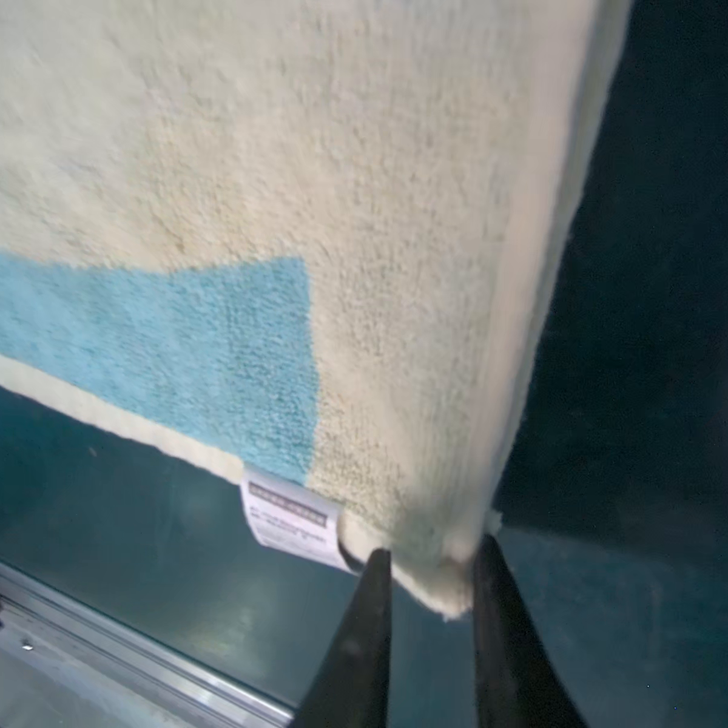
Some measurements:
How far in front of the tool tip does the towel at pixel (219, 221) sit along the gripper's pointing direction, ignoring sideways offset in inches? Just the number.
0.8
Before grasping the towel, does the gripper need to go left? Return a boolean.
true
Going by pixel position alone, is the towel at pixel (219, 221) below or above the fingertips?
above
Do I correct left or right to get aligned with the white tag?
left
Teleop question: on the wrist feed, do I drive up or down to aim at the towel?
up
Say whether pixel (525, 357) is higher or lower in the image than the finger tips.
higher
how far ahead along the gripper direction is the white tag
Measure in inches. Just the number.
0.6
